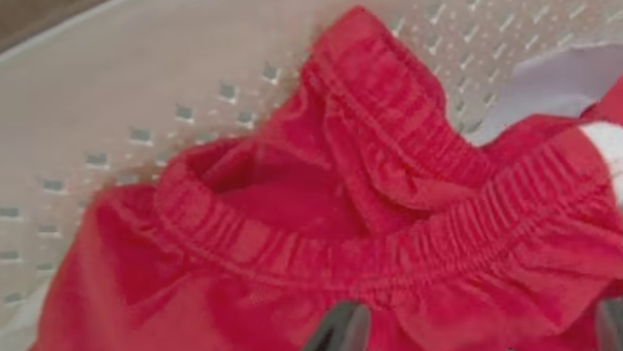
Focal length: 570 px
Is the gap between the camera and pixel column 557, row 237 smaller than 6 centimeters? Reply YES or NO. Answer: NO
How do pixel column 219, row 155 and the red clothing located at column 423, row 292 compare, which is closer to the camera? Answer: the red clothing located at column 423, row 292
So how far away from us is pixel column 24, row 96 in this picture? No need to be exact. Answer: 15 centimeters
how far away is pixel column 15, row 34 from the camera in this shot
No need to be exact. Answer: 14 centimeters
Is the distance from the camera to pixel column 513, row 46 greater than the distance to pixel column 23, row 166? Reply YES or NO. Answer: YES
